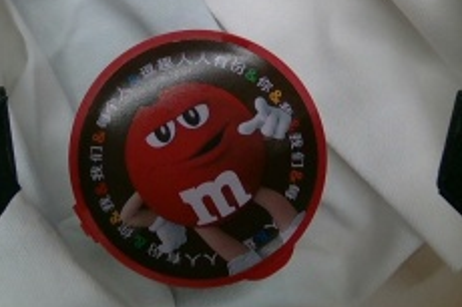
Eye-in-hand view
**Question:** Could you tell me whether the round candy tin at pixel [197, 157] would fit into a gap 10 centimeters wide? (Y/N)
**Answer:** Y

